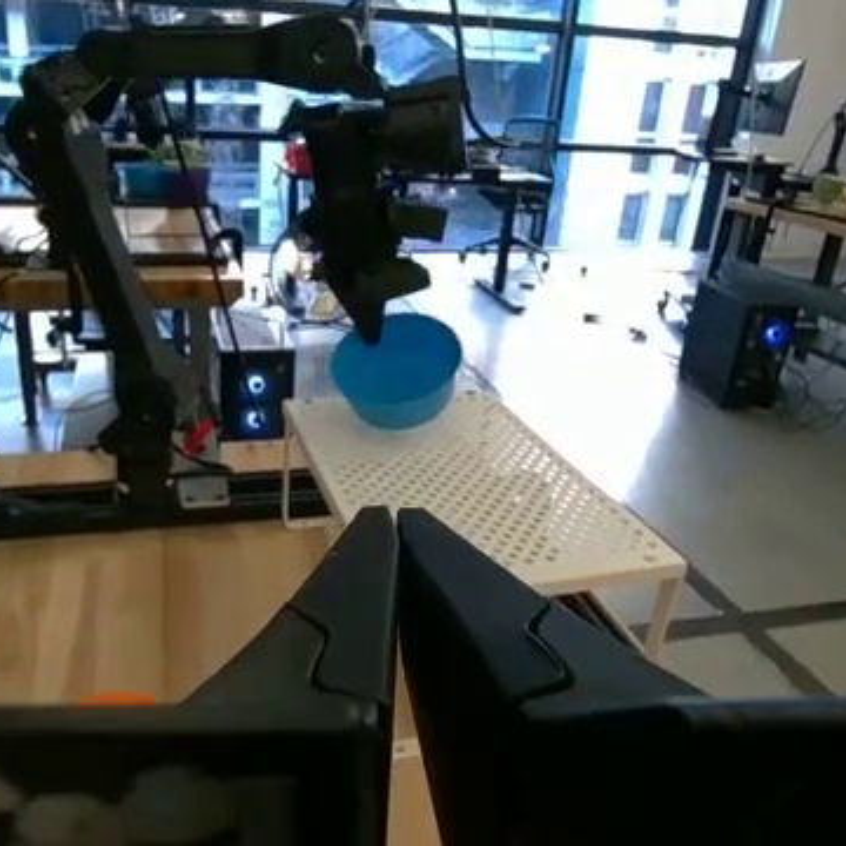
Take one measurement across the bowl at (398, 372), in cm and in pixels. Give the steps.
True span ≈ 12.2 cm
Edge pixels: (344, 394), (459, 347)
Span in pixels = √((459 − 344)² + (394 − 347)²) = 124 px
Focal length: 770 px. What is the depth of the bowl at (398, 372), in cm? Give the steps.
Distance = focal length × true span ÷ span in pixels = 770 × 12.2 ÷ 124 = 75.8 cm
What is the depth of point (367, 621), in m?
0.072
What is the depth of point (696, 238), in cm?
521.0
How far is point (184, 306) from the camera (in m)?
1.742
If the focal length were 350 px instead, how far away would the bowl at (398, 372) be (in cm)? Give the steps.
Distance = focal length × true span ÷ span in pixels = 350 × 12.2 ÷ 124 = 34.4 cm
